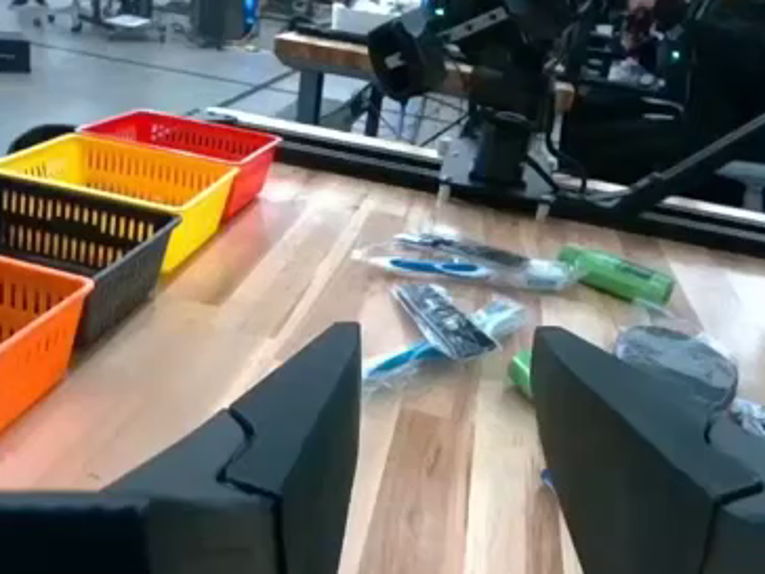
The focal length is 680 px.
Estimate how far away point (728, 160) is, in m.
0.73
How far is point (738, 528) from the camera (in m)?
0.06
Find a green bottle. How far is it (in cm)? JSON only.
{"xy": [610, 274], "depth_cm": 56.8}
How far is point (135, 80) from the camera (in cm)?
428.3
